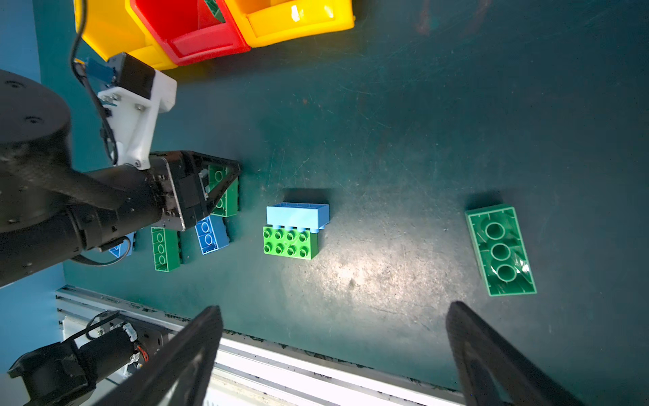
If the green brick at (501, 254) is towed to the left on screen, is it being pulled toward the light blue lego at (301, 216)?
yes
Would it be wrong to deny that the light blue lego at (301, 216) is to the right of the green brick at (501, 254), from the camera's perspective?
no
